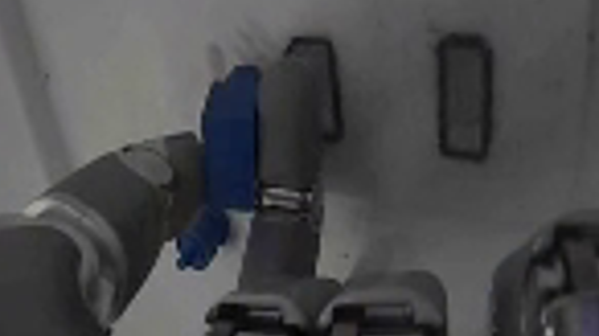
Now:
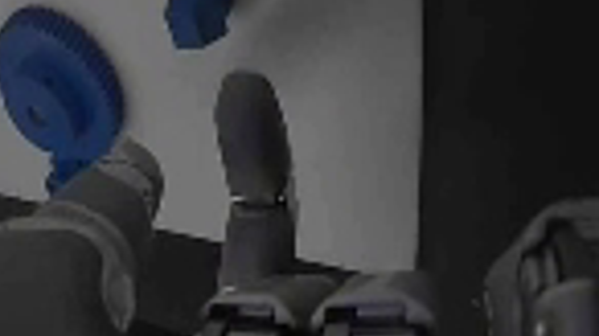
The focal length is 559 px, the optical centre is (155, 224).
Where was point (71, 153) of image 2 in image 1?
out of view
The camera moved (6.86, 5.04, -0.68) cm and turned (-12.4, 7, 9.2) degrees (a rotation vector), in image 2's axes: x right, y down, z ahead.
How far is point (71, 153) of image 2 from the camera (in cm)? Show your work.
Match in image 1: out of view, so can't triangulate
Depth by eye ≈ 23.7 cm
